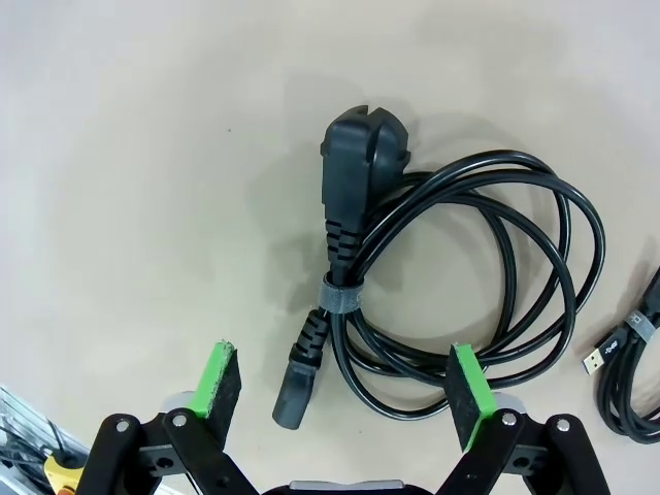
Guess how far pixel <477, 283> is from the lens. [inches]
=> 7.1 inches.
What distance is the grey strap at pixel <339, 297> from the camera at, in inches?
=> 6.4 inches.
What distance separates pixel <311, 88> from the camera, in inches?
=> 6.5 inches.
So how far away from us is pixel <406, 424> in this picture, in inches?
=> 8.0 inches.
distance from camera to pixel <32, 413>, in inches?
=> 16.6 inches.
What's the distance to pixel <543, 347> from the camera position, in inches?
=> 7.4 inches.
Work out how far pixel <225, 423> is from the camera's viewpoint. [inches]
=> 4.3 inches.
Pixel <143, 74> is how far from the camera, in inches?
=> 6.5 inches.
